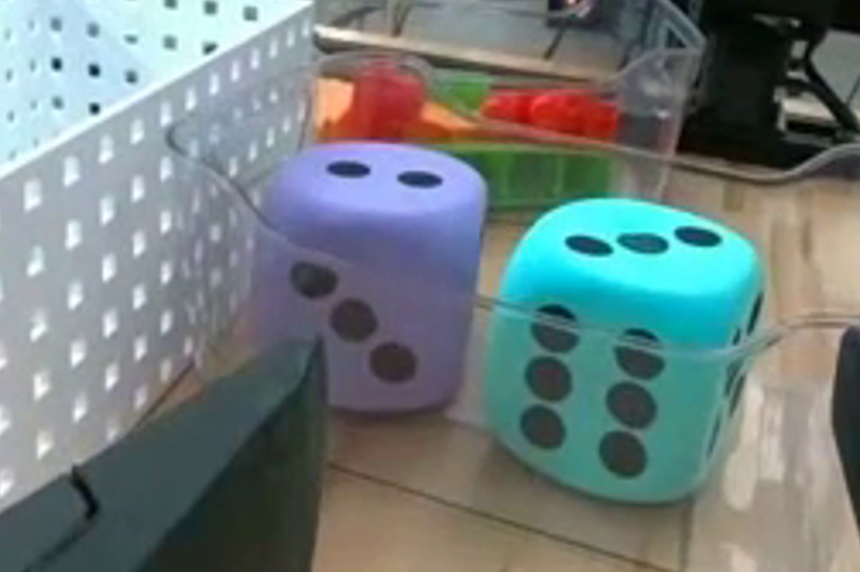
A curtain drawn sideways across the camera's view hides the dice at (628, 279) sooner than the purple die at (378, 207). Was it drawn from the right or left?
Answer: right
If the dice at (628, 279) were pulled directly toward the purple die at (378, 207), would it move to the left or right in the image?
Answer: left
